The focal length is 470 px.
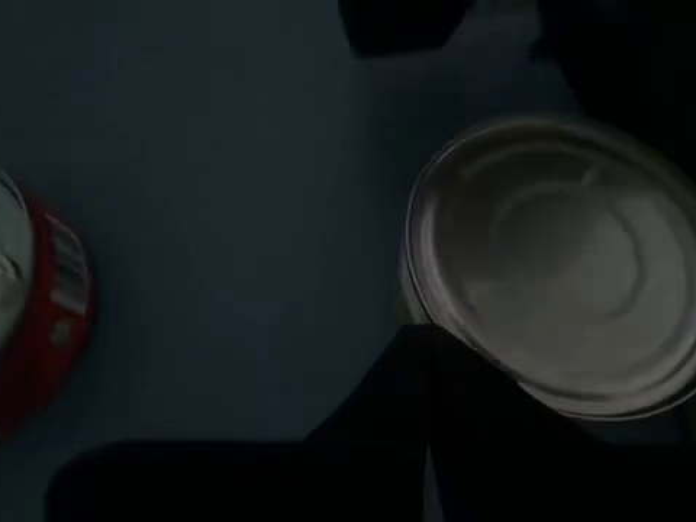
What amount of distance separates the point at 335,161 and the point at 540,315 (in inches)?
3.68

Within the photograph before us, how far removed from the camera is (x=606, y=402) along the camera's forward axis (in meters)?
0.104

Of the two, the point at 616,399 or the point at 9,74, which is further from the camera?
the point at 9,74

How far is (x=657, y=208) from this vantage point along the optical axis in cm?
11.8

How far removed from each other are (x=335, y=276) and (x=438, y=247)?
0.049 metres

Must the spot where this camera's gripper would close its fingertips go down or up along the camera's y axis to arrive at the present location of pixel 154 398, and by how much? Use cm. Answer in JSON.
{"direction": "down", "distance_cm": 2.1}

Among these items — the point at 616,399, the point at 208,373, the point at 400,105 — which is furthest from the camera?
the point at 400,105

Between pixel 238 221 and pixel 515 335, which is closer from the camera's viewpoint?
pixel 515 335

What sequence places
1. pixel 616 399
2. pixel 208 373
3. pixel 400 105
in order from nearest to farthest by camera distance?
pixel 616 399
pixel 208 373
pixel 400 105

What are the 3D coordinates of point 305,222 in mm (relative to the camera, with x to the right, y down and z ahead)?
(-14, -13, 163)

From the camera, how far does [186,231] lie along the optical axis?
16.3 centimetres

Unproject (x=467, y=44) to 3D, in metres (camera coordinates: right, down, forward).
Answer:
(0.050, -0.090, 0.193)

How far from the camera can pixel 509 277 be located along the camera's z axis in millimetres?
115

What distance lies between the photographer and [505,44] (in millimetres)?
193

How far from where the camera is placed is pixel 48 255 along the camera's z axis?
133 mm

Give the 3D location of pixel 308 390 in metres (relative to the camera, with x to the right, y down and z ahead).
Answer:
(-0.012, 0.039, 0.142)

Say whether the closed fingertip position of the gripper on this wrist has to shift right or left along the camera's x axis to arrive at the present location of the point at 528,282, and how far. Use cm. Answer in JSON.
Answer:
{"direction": "right", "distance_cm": 2.7}

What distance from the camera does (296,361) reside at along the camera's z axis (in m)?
0.145

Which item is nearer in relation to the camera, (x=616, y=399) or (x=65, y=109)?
(x=616, y=399)

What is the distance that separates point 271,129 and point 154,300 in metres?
0.074

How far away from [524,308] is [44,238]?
0.128 m

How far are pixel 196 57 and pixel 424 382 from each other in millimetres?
171

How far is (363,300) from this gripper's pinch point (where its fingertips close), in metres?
0.046

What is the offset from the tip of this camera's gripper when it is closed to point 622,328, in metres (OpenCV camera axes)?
(0.048, -0.003, 0.000)

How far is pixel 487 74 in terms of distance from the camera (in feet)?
0.612

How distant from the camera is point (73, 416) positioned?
141 mm

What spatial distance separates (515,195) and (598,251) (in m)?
0.025
